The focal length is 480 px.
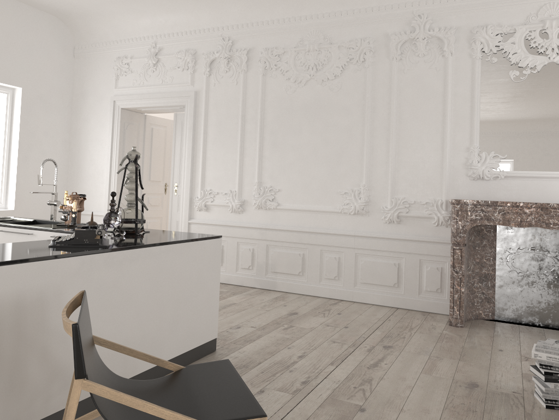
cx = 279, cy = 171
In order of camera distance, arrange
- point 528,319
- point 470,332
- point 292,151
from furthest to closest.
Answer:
point 292,151 > point 528,319 > point 470,332

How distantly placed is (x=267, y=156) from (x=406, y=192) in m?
1.82

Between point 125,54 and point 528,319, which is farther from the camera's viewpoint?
point 125,54

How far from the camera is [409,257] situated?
212 inches

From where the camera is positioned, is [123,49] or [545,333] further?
[123,49]

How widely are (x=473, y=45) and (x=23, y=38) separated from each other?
6.12 meters

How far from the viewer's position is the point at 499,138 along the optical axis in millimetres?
5054

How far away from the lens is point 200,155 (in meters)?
6.68

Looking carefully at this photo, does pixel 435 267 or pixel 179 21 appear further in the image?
pixel 179 21

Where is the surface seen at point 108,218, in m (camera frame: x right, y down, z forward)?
(-1.17, 0.32, 3.30)

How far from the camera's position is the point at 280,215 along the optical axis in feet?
20.0

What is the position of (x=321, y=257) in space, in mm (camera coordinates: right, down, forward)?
(511, 1042, 5823)

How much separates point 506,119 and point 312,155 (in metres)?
2.19

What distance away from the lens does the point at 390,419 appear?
2697 mm

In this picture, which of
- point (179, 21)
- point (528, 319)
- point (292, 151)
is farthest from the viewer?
point (179, 21)

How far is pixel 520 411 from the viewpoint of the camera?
2.87 meters

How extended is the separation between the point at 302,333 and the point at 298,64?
3311mm

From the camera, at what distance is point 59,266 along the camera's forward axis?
7.90 ft

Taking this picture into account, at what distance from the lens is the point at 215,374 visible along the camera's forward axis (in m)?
2.20

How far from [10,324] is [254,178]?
425cm

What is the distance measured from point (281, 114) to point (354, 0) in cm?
163

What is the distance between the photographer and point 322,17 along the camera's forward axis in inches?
235

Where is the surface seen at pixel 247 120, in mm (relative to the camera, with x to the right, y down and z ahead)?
(-422, -670, 6381)
